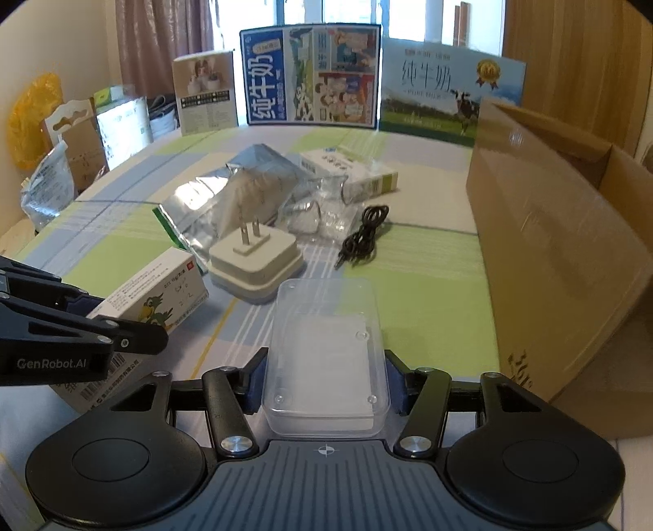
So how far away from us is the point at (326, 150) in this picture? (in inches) Somewhere near 15.4 inches.
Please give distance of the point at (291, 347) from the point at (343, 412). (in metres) I'd say 0.037 metres.
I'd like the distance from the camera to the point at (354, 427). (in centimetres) The depth is 10.7 centimetres.
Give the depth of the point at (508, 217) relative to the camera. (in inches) Somewhere near 7.7 inches.
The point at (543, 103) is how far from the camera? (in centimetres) The camera is 49.1 centimetres from the point at (543, 103).
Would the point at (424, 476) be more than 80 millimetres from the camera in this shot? Nope
